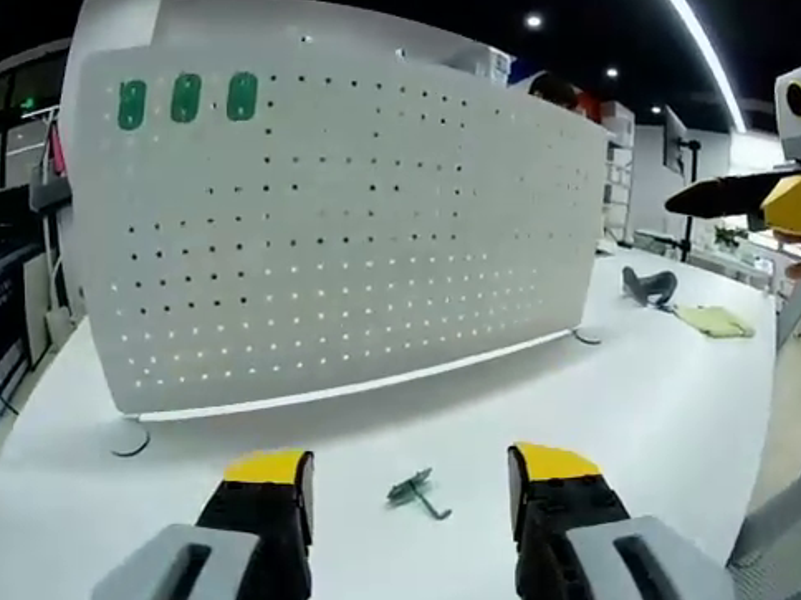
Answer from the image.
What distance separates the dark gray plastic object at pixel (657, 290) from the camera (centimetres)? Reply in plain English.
Depth: 78.4 cm.
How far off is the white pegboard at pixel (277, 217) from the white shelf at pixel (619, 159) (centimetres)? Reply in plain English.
Around 497.4 cm.
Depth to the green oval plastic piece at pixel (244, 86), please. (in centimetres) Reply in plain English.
Roughly 24.4 cm.
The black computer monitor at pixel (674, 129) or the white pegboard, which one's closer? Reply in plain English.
Pretty sure it's the white pegboard.
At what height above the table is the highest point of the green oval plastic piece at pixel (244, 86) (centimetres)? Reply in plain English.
Its top is 32.9 cm up.
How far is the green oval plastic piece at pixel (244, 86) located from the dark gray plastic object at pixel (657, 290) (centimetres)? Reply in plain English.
That's roughly 101.4 cm.
